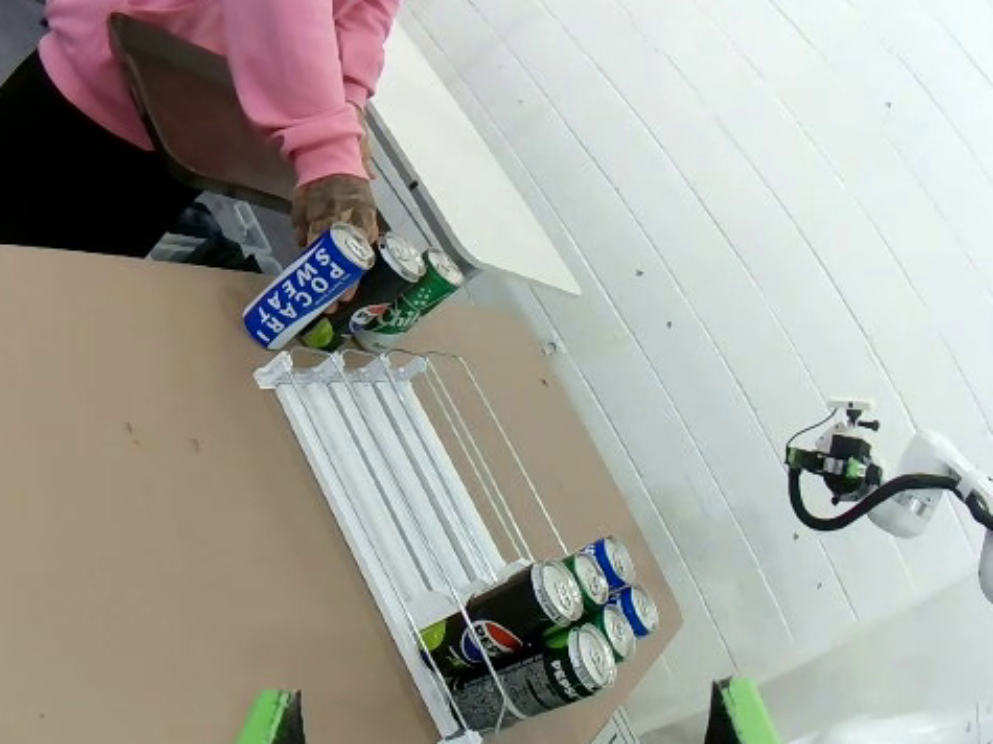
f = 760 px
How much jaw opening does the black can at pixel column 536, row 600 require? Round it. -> About 0.05 m.
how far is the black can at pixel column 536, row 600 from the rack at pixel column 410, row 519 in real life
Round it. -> About 0.20 m.
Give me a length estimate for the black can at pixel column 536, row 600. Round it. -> About 0.14 m.
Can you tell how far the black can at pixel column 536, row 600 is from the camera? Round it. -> About 0.56 m.
